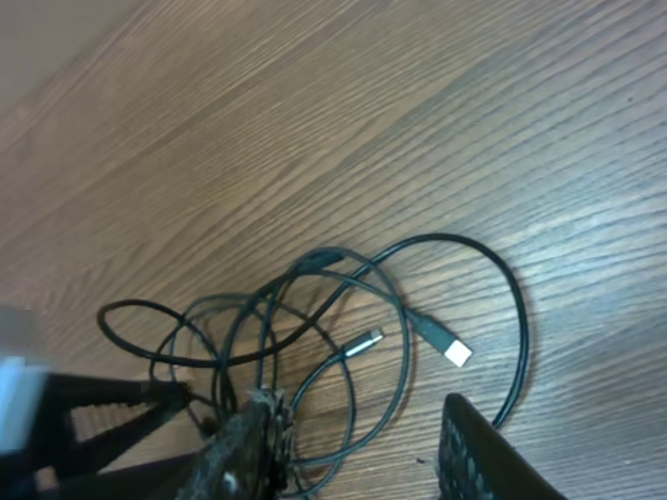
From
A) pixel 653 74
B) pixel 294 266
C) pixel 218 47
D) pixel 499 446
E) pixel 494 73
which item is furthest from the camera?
pixel 218 47

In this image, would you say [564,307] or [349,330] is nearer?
[564,307]

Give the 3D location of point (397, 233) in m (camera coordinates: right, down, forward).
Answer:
(0.046, -0.012, 0.333)

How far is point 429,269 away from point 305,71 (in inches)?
7.77

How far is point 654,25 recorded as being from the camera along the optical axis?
26.4 cm

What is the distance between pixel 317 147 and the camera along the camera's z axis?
0.376 m

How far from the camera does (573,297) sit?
270 mm

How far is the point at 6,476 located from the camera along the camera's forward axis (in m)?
0.191

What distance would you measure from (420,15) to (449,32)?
2.9cm

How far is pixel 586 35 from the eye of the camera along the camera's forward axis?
283 millimetres

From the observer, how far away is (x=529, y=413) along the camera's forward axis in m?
0.276

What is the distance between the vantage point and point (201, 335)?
0.414 metres

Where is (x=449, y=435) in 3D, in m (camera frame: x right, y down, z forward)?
(0.021, 0.034, 0.084)

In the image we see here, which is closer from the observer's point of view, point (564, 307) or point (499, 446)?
point (499, 446)

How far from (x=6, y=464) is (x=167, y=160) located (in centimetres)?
31.9

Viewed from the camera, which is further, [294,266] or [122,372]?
[122,372]

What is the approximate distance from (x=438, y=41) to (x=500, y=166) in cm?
10.7

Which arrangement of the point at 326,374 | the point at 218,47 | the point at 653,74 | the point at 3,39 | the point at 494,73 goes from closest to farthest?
the point at 653,74 < the point at 494,73 < the point at 326,374 < the point at 218,47 < the point at 3,39

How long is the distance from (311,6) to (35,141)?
0.390m

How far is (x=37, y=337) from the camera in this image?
0.176 meters

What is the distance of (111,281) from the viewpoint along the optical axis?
48.2cm

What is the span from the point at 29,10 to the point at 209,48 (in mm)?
204

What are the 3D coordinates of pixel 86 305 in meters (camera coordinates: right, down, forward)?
(-0.249, 0.057, 0.496)
